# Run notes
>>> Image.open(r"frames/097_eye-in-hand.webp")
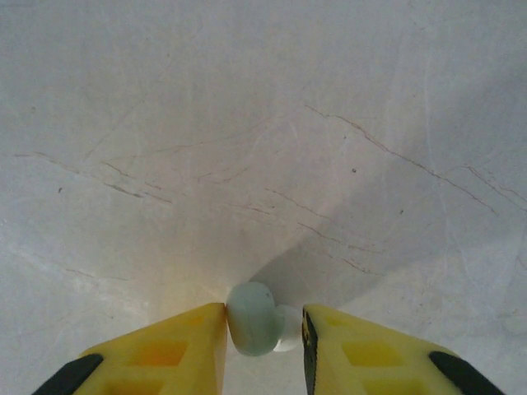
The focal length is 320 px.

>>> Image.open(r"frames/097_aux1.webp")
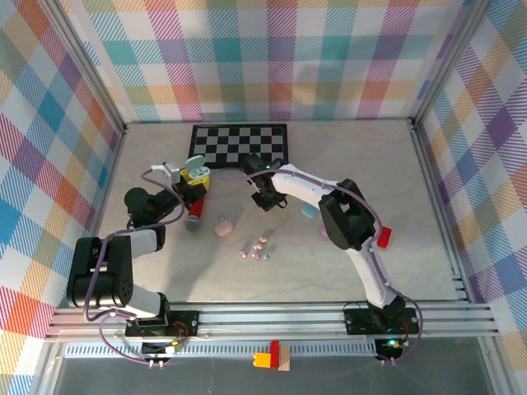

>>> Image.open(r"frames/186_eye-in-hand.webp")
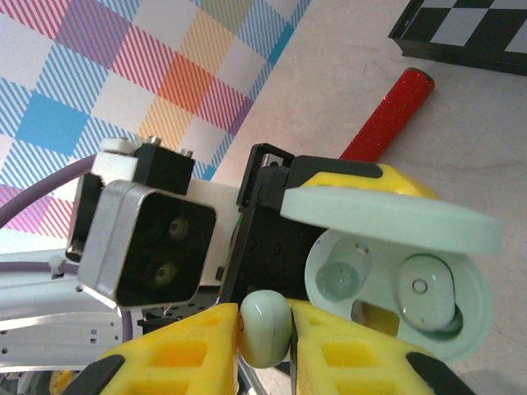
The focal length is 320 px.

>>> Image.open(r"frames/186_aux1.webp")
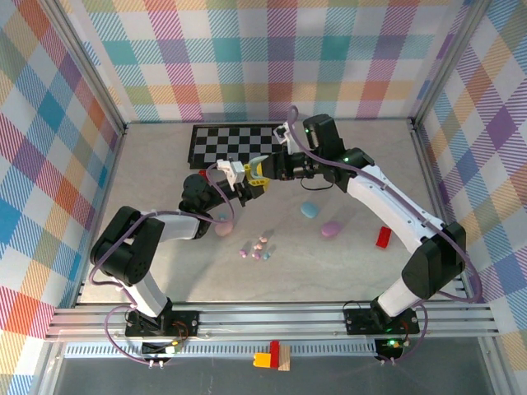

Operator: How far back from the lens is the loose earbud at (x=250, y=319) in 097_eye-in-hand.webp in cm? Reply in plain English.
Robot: Maybe 8.7 centimetres.
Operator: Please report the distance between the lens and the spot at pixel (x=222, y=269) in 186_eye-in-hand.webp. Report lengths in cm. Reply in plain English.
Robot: It's 16.2 centimetres away.
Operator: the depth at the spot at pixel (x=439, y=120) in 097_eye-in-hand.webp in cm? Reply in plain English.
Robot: The camera is 9.5 centimetres from the spot at pixel (x=439, y=120) in 097_eye-in-hand.webp.
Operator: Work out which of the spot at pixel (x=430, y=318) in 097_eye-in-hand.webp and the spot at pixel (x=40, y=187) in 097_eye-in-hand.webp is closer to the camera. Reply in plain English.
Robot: The spot at pixel (x=40, y=187) in 097_eye-in-hand.webp is the nearer one.
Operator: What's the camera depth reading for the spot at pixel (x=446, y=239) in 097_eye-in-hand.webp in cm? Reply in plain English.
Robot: The camera is 10.5 centimetres from the spot at pixel (x=446, y=239) in 097_eye-in-hand.webp.
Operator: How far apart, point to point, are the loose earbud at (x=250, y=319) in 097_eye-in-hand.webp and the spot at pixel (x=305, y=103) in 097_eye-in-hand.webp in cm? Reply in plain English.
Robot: Roughly 6.0 centimetres.
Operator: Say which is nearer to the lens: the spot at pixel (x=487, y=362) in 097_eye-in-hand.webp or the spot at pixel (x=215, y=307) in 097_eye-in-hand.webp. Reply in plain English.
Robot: The spot at pixel (x=215, y=307) in 097_eye-in-hand.webp is nearer the lens.
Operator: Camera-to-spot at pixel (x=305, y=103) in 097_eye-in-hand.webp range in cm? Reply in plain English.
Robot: About 8.8 centimetres.
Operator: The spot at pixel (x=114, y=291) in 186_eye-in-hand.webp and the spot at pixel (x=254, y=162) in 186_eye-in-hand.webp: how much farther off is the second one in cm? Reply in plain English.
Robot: Close to 6.5 centimetres.
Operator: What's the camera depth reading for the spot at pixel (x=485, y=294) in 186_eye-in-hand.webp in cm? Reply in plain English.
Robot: Depth: 8.8 centimetres.
